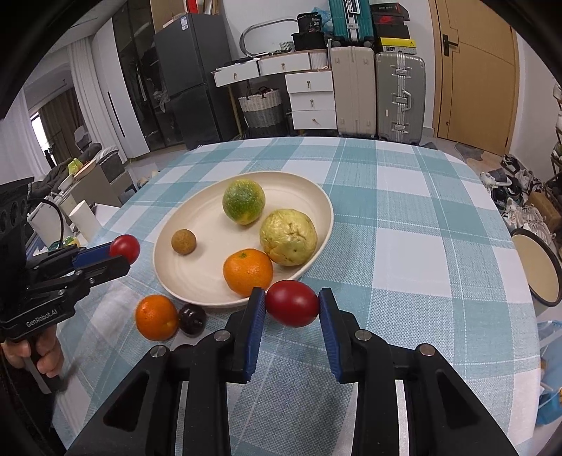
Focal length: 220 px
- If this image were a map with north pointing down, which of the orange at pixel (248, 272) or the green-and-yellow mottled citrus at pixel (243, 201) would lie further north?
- The orange.
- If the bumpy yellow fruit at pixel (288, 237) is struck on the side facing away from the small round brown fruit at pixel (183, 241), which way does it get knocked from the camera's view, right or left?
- Left.
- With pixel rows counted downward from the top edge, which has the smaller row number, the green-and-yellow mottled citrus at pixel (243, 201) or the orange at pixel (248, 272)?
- The green-and-yellow mottled citrus.
